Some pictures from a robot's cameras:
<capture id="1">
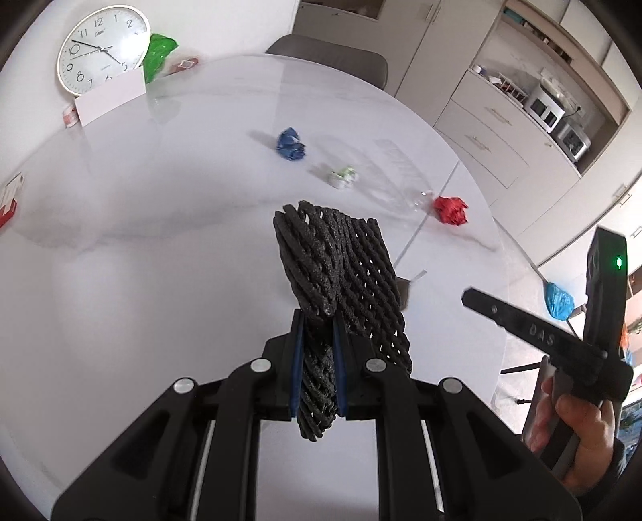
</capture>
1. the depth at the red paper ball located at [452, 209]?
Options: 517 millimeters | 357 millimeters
357 millimeters
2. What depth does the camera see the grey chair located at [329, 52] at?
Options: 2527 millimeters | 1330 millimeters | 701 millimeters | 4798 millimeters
701 millimeters
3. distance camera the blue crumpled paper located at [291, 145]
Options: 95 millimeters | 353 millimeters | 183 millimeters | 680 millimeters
353 millimeters
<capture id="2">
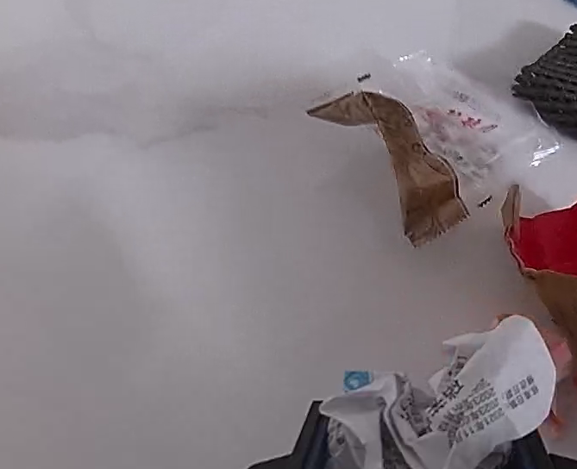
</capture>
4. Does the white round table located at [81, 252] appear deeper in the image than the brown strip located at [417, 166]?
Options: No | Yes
Yes
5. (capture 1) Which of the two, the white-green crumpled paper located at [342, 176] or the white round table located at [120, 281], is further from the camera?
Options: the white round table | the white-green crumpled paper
the white-green crumpled paper
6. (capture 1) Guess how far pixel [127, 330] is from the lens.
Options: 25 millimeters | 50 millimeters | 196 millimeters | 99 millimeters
196 millimeters
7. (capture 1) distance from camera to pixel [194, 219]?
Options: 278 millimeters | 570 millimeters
278 millimeters
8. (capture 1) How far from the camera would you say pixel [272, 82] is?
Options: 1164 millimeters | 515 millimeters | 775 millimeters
515 millimeters
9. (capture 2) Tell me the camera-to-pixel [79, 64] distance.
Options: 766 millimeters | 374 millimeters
374 millimeters
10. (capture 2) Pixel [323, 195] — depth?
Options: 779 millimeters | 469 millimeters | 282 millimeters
282 millimeters
